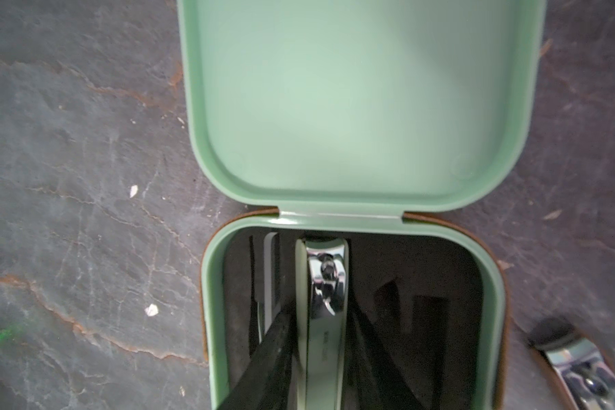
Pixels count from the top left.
Q: depth of the slim metal clipper located at (325, 337)
A: 0.084 m.
